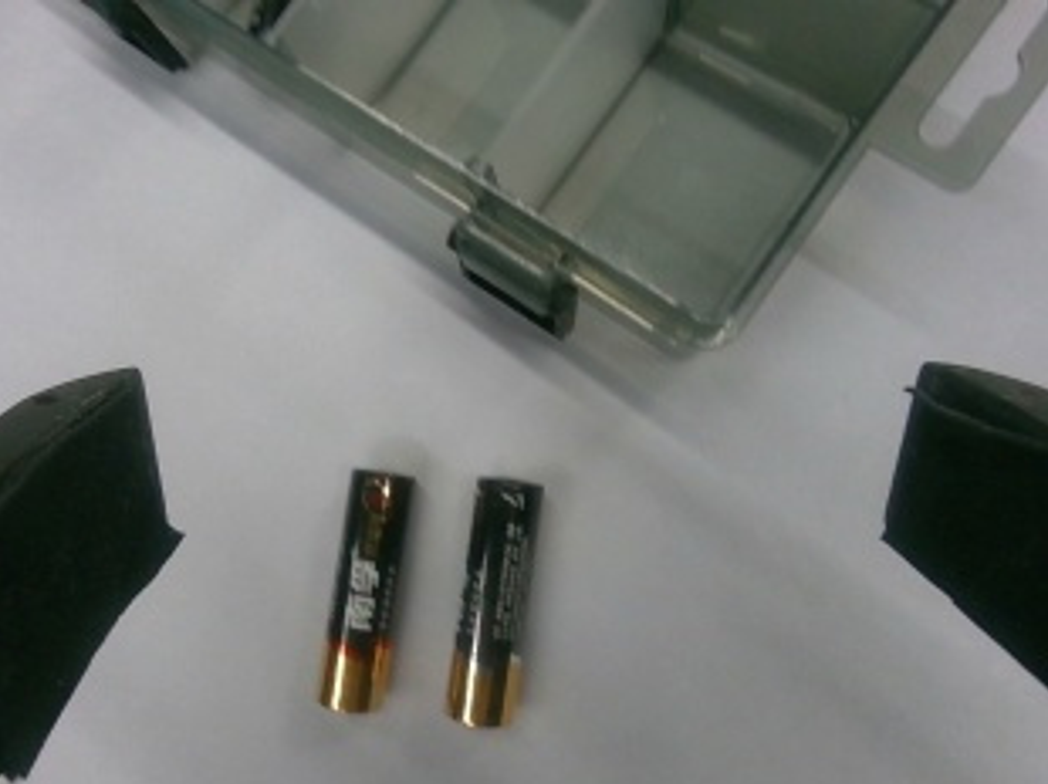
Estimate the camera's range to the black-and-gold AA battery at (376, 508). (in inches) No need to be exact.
Close to 6 inches.
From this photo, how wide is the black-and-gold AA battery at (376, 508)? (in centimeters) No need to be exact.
Best guess: 1 centimeter.
